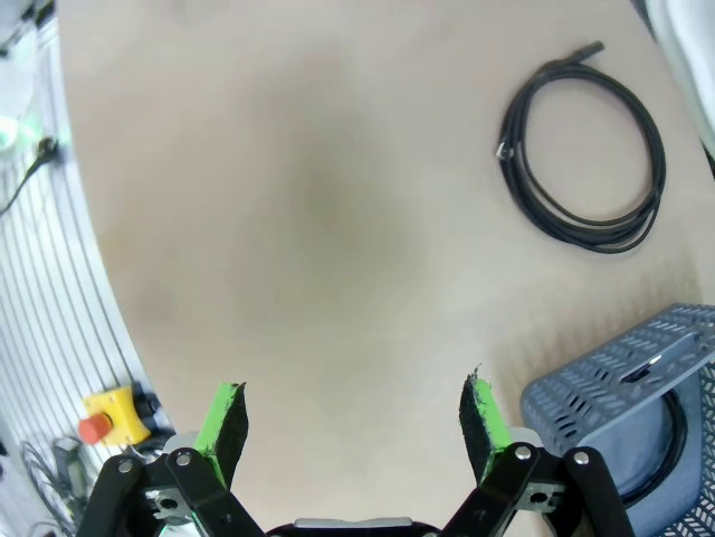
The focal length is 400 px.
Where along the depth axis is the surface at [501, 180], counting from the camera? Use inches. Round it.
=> 12
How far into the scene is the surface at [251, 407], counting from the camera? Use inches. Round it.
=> 13
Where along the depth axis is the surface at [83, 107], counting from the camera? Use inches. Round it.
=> 13
